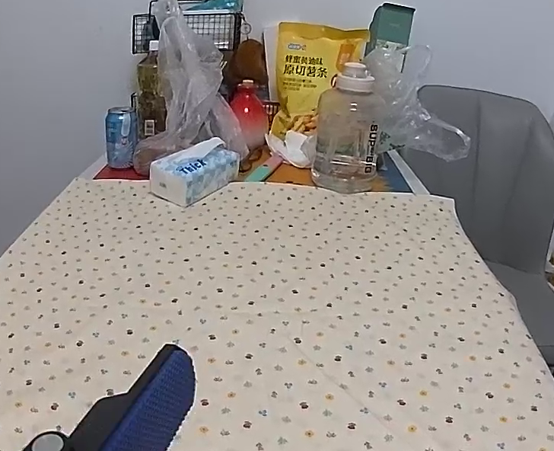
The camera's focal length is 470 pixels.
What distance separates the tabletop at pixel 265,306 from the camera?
about 52.5 centimeters
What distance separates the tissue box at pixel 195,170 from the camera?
about 73.9 centimeters
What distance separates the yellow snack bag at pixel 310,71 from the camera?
about 98.1 centimeters
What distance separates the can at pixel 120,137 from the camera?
about 85.7 centimeters
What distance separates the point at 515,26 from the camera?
about 110.7 centimeters
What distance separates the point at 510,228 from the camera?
about 118.3 centimeters
